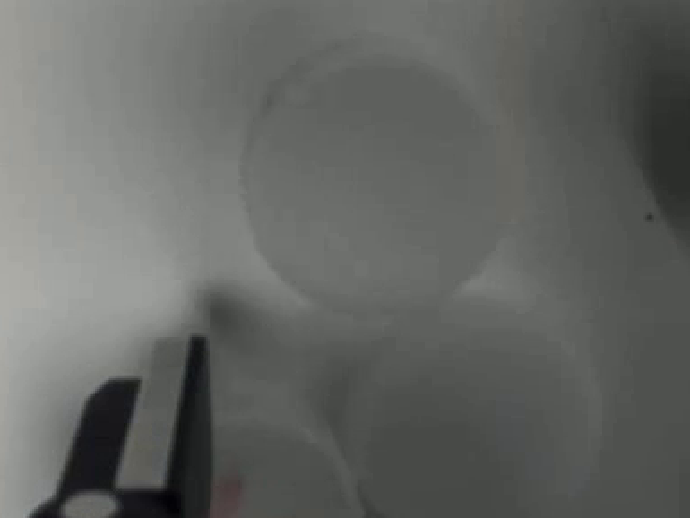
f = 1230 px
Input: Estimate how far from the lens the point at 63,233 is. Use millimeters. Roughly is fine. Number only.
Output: 169
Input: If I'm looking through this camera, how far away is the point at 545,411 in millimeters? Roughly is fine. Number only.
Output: 194
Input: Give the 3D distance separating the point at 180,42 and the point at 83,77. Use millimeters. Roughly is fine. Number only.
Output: 14
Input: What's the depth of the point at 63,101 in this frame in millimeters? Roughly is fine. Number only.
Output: 164
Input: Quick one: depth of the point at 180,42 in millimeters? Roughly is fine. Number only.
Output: 167
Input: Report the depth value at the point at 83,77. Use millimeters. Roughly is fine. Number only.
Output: 165
